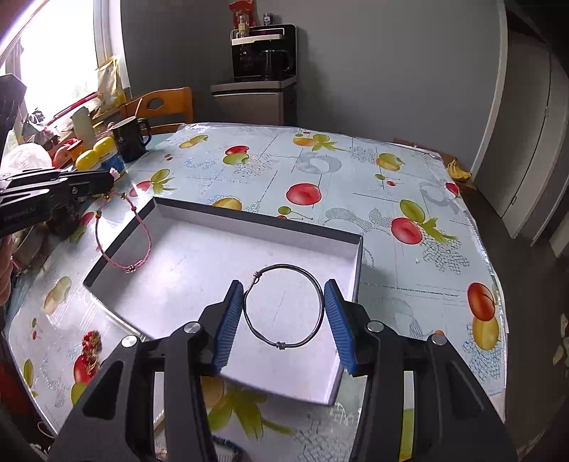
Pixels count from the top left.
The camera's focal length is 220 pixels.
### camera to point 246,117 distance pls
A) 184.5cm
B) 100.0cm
B)

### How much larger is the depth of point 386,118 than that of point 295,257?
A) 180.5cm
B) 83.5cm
B)

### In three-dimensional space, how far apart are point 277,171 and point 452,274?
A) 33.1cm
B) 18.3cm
A)

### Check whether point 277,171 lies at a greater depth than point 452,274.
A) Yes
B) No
A)

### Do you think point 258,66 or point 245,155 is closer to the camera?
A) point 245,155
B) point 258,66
A)

